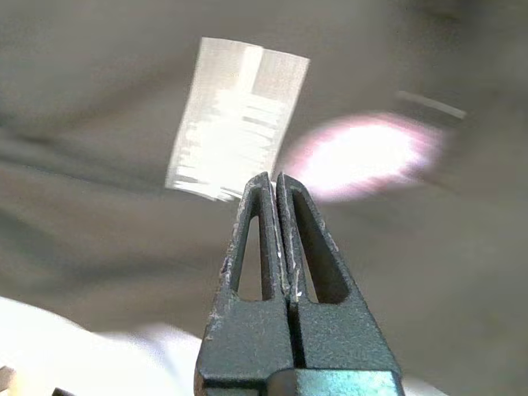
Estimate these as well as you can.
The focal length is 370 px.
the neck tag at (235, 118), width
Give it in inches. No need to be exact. Somewhere near 2 inches.
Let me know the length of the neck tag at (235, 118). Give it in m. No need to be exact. Somewhere around 0.09 meters.
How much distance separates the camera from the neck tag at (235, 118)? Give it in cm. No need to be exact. The depth is 21 centimeters.
